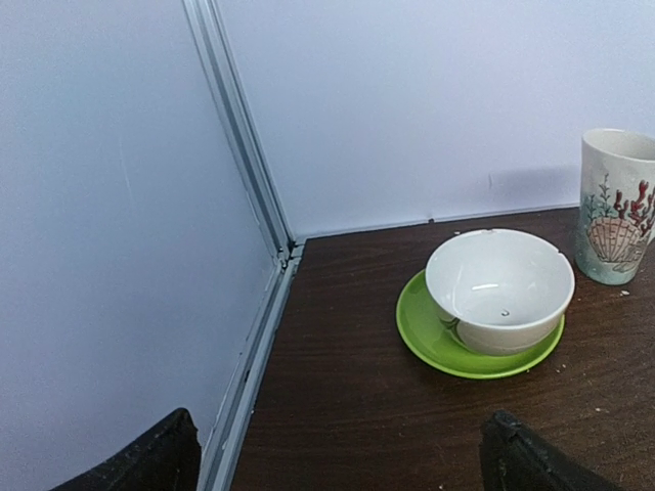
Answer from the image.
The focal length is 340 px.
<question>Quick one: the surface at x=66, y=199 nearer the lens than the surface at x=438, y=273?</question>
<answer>Yes.</answer>
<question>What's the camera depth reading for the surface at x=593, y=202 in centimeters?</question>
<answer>25.3 cm.</answer>
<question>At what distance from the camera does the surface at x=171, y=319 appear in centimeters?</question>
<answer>27.6 cm.</answer>
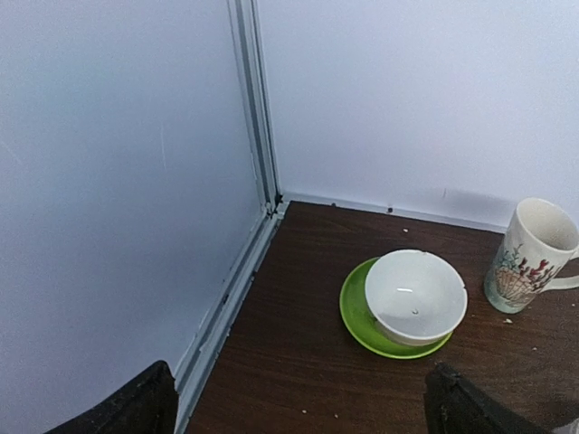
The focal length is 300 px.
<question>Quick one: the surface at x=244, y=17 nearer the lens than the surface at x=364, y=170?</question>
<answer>Yes.</answer>
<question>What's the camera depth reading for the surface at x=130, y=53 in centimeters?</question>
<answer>21.3 cm.</answer>
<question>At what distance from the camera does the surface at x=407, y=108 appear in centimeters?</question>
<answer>40.7 cm.</answer>
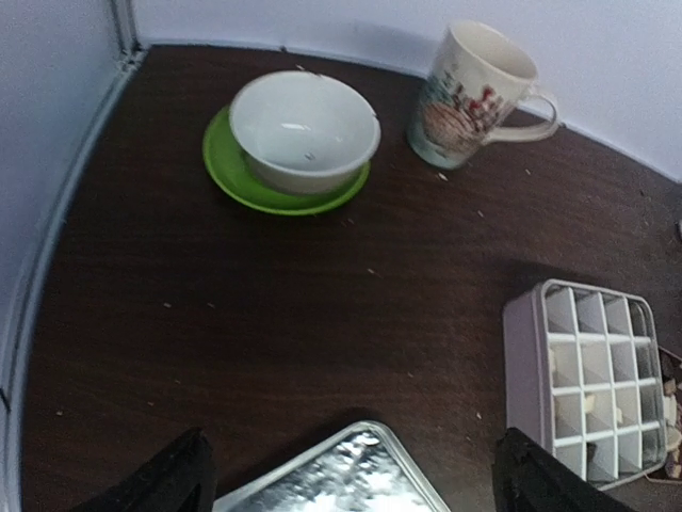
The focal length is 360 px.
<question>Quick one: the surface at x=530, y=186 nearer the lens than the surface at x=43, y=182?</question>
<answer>No.</answer>
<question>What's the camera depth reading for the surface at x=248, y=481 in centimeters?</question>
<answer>20.8 cm.</answer>
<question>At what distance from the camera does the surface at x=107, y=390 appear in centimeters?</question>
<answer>20.7 cm.</answer>
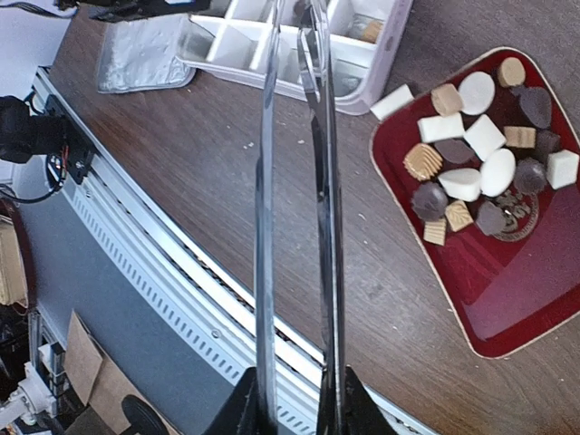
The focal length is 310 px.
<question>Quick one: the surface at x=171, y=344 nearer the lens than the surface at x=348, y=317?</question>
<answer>No.</answer>
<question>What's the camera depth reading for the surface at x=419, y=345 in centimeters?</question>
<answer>26.3 cm.</answer>
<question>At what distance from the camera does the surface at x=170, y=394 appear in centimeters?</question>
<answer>39.4 cm.</answer>
